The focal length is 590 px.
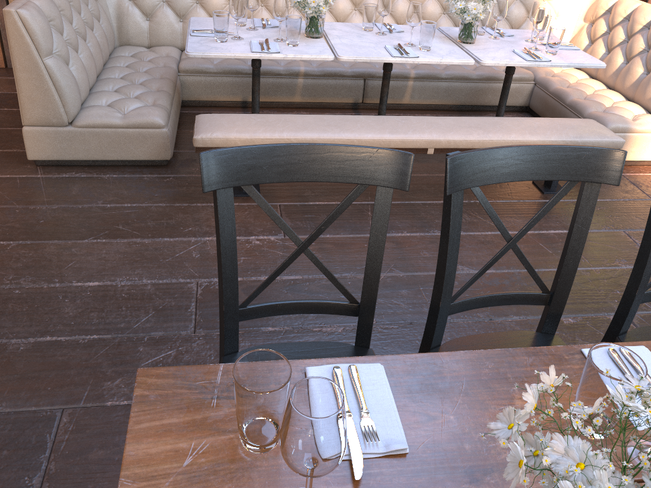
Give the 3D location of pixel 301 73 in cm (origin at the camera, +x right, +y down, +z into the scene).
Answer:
(-17, -121, 413)

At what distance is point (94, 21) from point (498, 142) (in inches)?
107

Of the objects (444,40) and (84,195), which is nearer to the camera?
(84,195)

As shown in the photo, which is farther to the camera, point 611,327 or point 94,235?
point 94,235

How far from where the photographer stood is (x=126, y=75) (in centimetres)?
372

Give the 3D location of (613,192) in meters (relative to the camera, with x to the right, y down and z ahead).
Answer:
(1.71, -0.31, 3.52)

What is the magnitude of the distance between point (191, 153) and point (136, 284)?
4.20ft

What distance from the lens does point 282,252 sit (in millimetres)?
2755

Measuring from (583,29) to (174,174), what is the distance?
11.4 ft

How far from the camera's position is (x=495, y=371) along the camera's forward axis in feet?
3.91

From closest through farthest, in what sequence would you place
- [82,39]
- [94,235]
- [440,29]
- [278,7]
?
1. [94,235]
2. [278,7]
3. [82,39]
4. [440,29]

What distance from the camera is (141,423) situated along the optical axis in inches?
40.3

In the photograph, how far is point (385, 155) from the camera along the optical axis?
52.8 inches

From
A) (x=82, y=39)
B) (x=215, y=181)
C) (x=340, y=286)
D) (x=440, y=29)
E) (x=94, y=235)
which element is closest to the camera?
(x=215, y=181)

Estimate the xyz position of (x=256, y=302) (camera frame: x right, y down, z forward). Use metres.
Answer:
(-0.28, 0.24, 2.44)

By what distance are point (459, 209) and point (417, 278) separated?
4.14 ft

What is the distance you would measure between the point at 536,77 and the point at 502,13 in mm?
963

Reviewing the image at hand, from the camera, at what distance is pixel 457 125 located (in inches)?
125

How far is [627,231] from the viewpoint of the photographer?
3150 millimetres

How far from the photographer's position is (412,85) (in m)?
4.30

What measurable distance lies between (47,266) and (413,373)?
1934 millimetres

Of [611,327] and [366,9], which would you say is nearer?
[611,327]

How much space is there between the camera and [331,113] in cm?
426
